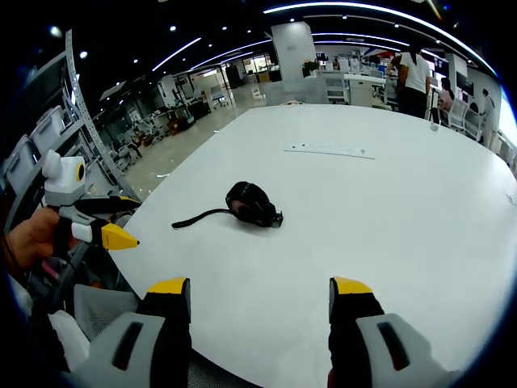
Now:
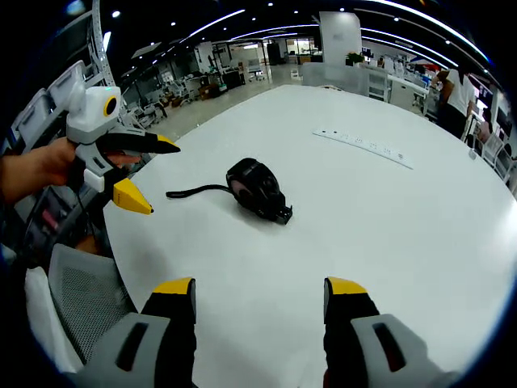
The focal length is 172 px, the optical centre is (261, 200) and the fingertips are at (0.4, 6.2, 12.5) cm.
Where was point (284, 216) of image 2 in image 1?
[277, 220]
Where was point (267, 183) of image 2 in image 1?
[261, 197]
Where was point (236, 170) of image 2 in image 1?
[233, 192]
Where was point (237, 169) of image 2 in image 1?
[234, 191]
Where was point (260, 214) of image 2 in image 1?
[259, 223]
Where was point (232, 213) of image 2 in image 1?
[235, 229]
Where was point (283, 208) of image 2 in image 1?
[275, 214]
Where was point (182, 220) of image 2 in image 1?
[191, 245]
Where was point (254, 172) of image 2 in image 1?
[248, 191]
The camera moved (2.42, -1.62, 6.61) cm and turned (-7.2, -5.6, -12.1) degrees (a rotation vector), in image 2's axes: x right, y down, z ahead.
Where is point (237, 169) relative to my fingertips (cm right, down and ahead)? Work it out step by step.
Match in image 1: (234, 191)
Lens distortion: small
With the camera's turn undone = (234, 191) rotated by (7.2, 5.6, 12.1) degrees = (255, 166)
Disparity in x = 255 - 237 = 18 px
Pixels from centre = 255 - 261 = -6 px
Depth = (focal length × move right - pixels from centre × move ahead) / disparity = (172 × 2.42 - (-6) × 6.61) / 18 = (416.24 - (-39.66)) / 18 = 455.9 / 18 = 25.3 cm
Right of the camera = (x - centre x) × depth / focal length = (237 - 261) × 25.3 / 172 = -3.5 cm
Down from the camera = (y - centre y) × depth / focal length = (169 - 200) × 25.3 / 172 = -4.6 cm
Offset = (right, down, depth) - fingertips = (-3.5, -4.6, 25.3) - (0.4, 6.2, 12.5) = (-3.9, -10.8, 12.8) cm
Would the fingertips close on that exact spot? no
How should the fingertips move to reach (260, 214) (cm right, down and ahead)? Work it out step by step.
Match in image 1: (259, 223)
Lens distortion: small
With the camera's turn undone = (259, 223) rotated by (7.2, 5.6, 12.1) degrees = (273, 202)
Disparity in x = 273 - 260 = 13 px
Pixels from centre = 273 - 261 = 12 px
Depth = (focal length × move right - pixels from centre × move ahead) / disparity = (172 × 2.42 - 12 × 6.61) / 13 = (416.24 - 79.32) / 13 = 336.92 / 13 = 25.9 cm
Right of the camera = (x - centre x) × depth / focal length = (260 - 261) × 25.9 / 172 = -0.2 cm
Down from the camera = (y - centre y) × depth / focal length = (214 - 200) × 25.9 / 172 = 2.1 cm
Offset = (right, down, depth) - fingertips = (-0.2, 2.1, 25.9) - (0.4, 6.2, 12.5) = (-0.6, -4.1, 13.4) cm
Would the fingertips close on that exact spot? no
